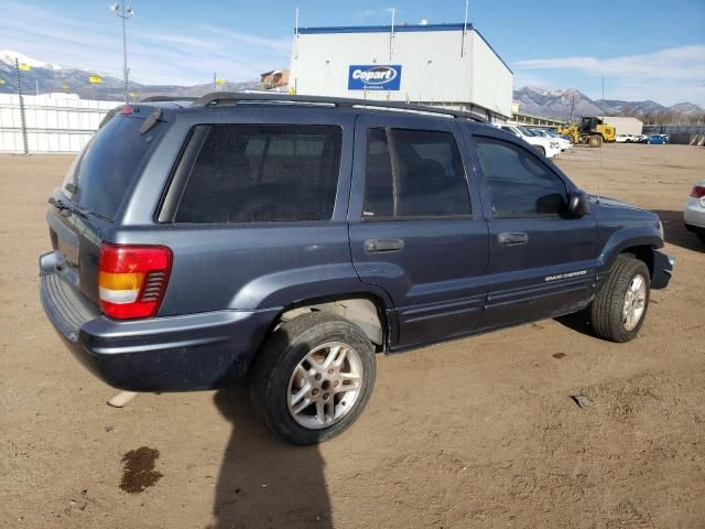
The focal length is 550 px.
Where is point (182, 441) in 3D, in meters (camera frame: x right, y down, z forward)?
(-0.94, 0.97, 3.06)

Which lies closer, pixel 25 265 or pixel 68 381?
pixel 68 381

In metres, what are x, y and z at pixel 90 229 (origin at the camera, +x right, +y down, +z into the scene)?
(-1.26, -0.17, 2.67)

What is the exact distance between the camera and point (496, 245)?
11.6ft

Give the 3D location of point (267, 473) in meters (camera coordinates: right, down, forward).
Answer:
(-0.43, 1.06, 2.81)

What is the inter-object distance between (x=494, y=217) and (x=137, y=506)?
2572 mm

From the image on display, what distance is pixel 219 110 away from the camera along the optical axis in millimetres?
2707

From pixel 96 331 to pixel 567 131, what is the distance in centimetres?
6138

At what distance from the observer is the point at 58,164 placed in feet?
57.9

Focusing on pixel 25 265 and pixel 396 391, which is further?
pixel 25 265

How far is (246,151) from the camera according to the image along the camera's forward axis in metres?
2.72

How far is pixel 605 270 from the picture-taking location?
4.35m

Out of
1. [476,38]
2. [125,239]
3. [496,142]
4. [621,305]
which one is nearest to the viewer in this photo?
[125,239]

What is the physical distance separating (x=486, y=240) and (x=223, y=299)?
1716 millimetres

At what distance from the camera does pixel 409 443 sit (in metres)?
3.11

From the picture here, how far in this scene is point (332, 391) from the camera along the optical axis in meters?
3.07

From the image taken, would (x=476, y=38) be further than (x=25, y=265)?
Yes

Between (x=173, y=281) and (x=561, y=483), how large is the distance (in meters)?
2.15

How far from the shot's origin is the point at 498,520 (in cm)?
253

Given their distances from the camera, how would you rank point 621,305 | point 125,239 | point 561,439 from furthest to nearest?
point 621,305 > point 561,439 > point 125,239

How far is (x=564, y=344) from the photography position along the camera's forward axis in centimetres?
462

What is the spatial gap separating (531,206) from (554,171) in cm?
40

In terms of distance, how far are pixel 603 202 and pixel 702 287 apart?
9.64 ft
